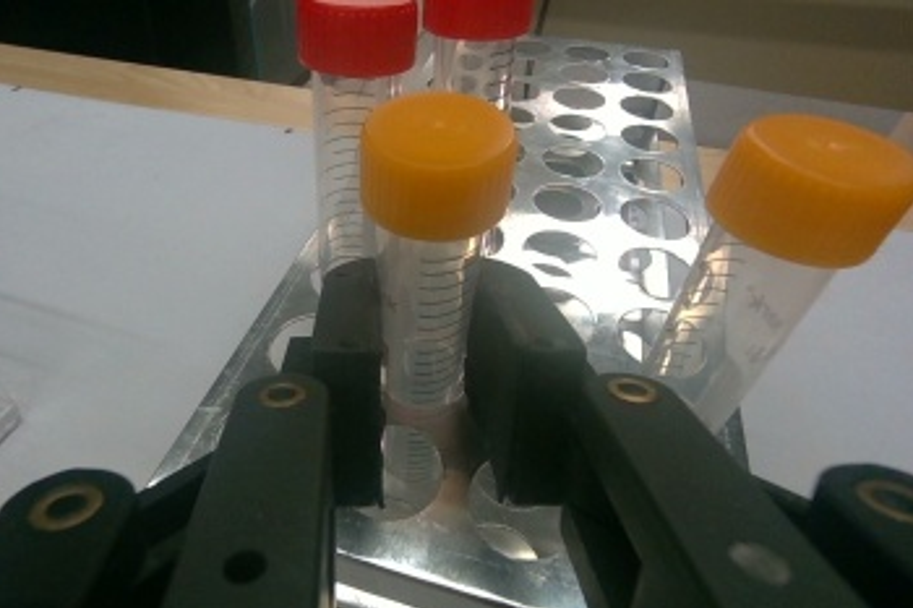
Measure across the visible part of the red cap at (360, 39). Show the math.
True size ≈ 2.0 cm
Endpoints: (298, 39), (416, 39)
Size in pixels = 416 - 298 = 118 px
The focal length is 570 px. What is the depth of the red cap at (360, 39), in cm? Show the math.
Depth = focal length · true size / size in pixels = 570 · 2.0 / 118 = 9.7 cm
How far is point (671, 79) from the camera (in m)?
0.222
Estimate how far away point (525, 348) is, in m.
0.075
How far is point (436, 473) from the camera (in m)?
0.087
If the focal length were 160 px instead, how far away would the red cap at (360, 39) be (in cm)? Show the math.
Depth = focal length · true size / size in pixels = 160 · 2.0 / 118 = 2.7 cm
